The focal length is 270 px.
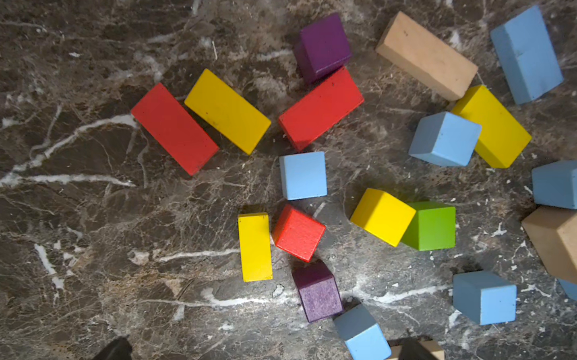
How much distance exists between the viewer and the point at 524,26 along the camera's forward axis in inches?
9.04

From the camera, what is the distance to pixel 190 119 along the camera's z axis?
19.4 cm

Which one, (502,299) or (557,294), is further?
(557,294)

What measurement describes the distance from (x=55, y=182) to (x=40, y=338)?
0.12 m

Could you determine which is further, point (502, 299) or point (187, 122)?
point (502, 299)

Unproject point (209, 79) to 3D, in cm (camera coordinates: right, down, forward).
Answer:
(-5.8, -6.7, 19.6)

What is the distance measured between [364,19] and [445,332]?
265 mm

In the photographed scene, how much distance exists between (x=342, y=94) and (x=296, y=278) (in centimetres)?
13.9

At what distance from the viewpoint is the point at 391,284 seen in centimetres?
24.3

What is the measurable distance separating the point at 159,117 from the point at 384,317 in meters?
0.24

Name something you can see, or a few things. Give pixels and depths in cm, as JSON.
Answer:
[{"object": "blue blocks", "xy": [303, 175], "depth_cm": 19.4}]

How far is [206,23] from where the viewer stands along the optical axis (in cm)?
20.7

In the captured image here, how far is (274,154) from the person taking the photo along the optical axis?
22.0cm

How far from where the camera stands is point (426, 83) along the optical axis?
0.762 feet

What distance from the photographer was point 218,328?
221 mm

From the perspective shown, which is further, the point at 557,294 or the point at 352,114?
the point at 557,294

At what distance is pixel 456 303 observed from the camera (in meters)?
0.25

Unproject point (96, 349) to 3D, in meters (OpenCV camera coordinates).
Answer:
(-0.164, 0.135, 0.206)
